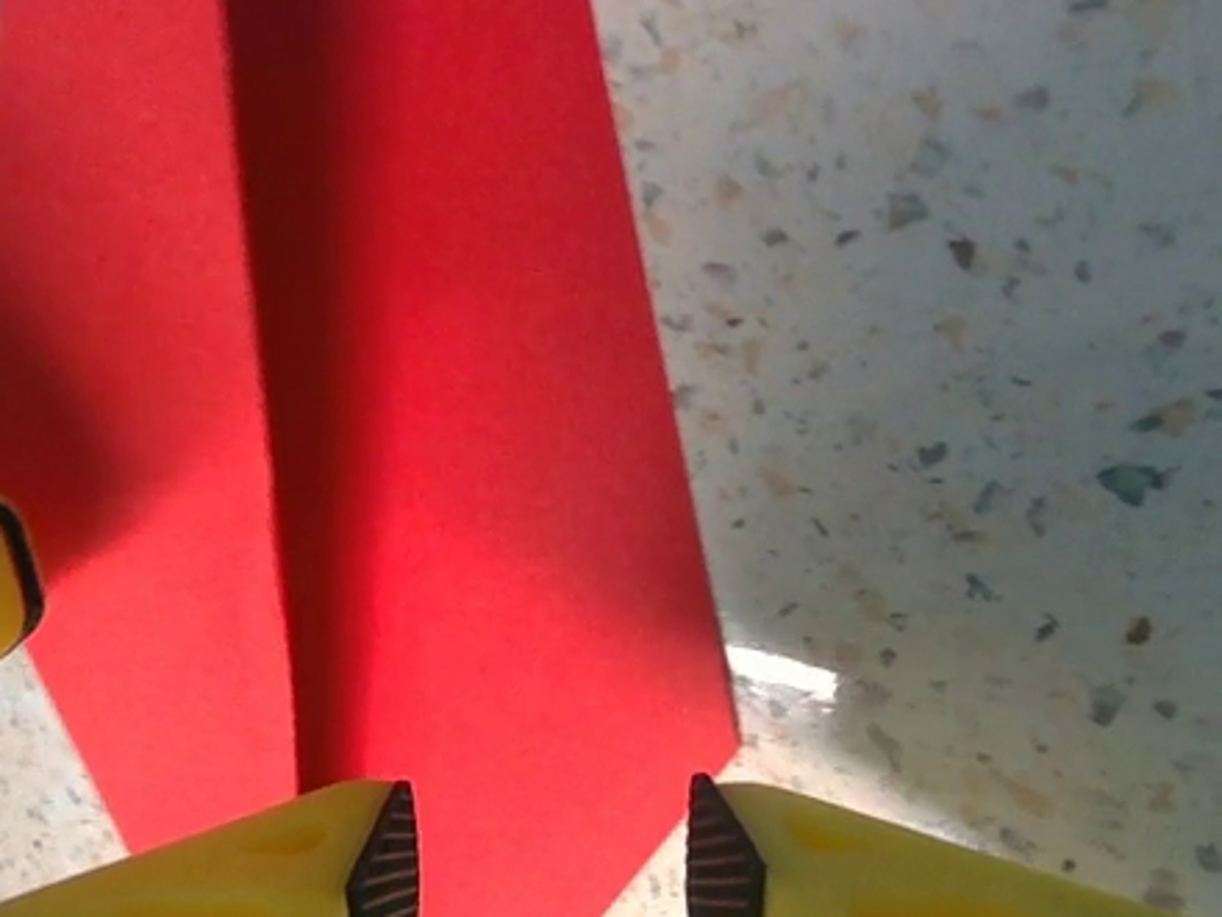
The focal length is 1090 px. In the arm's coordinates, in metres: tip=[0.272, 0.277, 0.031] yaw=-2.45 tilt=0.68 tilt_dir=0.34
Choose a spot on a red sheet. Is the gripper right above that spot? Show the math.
Red sheet: pixel (492, 579)
Spot straight below the gripper: (690, 725)
Offset right in the image ≈ -0.025 m
Offset up in the image ≈ 0.010 m
Image right, in the arm's axes = (cos(yaw), sin(yaw)) = (cos(-2.45), sin(-2.45)) = (-0.770, -0.638)
Image up, in the arm's axes = (-sin(yaw), cos(yaw)) = (0.638, -0.770)
Move = offset right × image right + offset up × image up = -0.025 × (-0.770, -0.638) + 0.010 × (0.638, -0.770) = (0.026, 0.008) m
New position = tip + move = (0.272, 0.277) + (0.026, 0.008) = (0.298, 0.285) m
Distance to move = √(0.026² + 0.008²) = 0.027 m
Lined up (within 0.02 m)? 0.027 ≥ 0.02, so no
